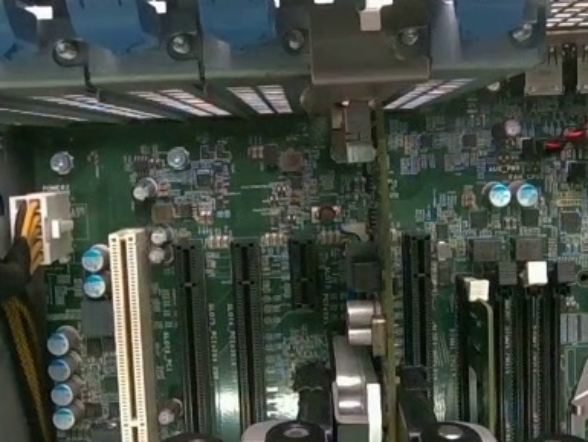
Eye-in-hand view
Q1. Point (307,347) or point (301,87), farther from camera?
A1. Probably point (307,347).

Q2. Point (103,22) or point (229,332), farther from camera?
A2. Probably point (229,332).

Q3. Point (3,165) or point (559,19), farther from camera?
A3. Probably point (3,165).

Q4. How far away from the viewer does point (64,425) sit? Measure in centimetres.
A4. Around 22.0 cm.

